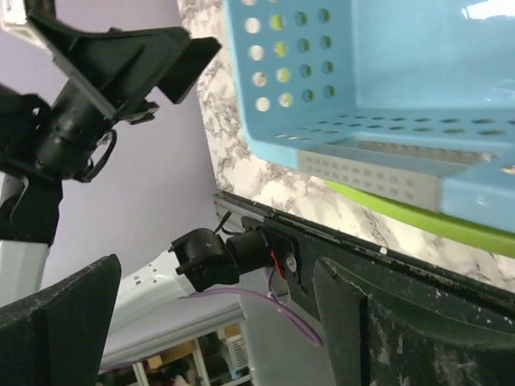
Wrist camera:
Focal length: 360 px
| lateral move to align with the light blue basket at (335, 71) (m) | 0.077 right |
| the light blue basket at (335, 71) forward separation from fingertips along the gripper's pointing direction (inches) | 5.6 |
